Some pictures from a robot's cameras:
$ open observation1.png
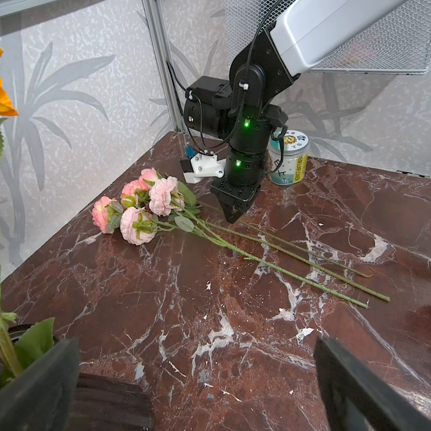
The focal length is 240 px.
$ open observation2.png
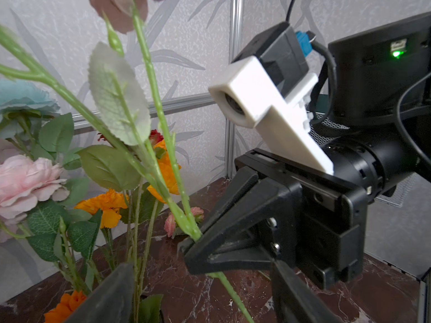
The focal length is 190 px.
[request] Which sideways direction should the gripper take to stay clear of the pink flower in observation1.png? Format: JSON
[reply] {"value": "right"}
